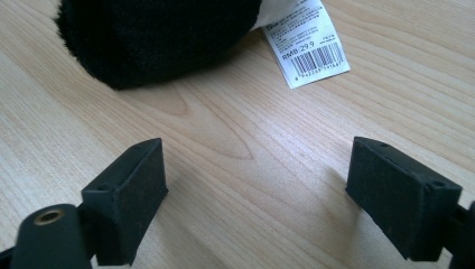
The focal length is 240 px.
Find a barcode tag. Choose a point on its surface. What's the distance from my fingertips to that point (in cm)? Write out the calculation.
Where the fingertips would meet: pixel (256, 153), depth ≈ 11.2 cm
Barcode tag: pixel (304, 40), depth ≈ 13.2 cm
Forward = object depth − fingertip depth = 13.2 − 11.2 = 2.0 cm
Right of the fingertips ≈ 2.8 cm
Down from the fingertips ≈ -6.0 cm
Straight-line distance = √(forward² + right² + down²) = √(2.0² + 2.8² + (-6.0)²) = 6.9 cm
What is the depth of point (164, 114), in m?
0.120
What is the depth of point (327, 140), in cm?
11.3
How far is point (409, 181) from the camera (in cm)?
6.3
